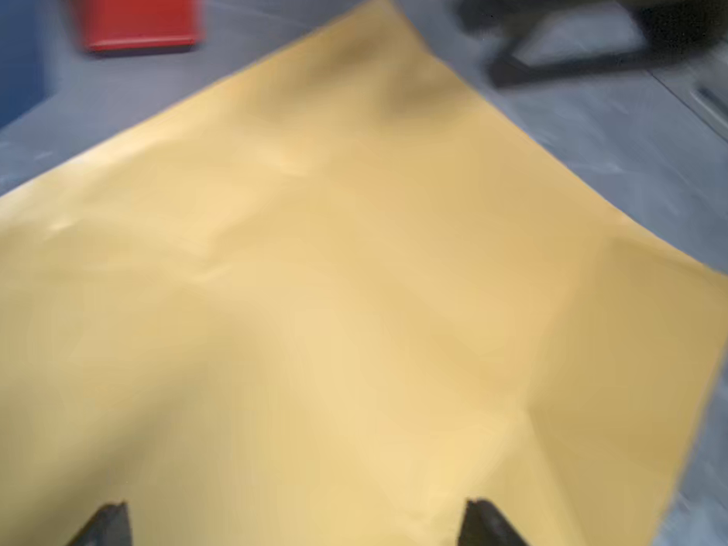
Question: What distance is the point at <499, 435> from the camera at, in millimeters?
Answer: 240

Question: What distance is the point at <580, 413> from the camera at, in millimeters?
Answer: 263

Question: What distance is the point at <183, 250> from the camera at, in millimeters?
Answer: 218

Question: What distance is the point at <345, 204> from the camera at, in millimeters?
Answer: 262

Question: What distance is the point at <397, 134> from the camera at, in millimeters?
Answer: 301

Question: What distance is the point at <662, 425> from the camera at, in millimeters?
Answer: 281

